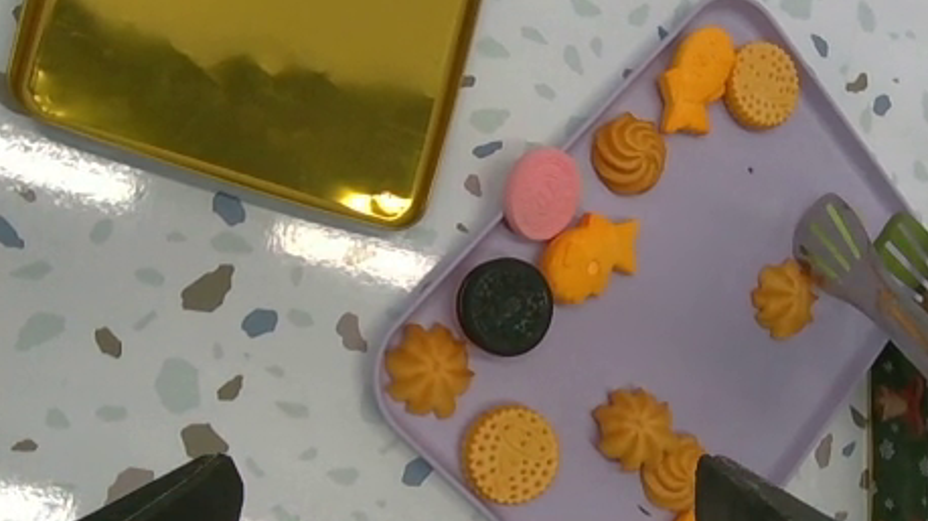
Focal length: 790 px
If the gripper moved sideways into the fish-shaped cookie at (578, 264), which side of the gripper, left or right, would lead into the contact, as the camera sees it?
Right.

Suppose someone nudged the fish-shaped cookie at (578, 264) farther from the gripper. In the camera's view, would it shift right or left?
Right.

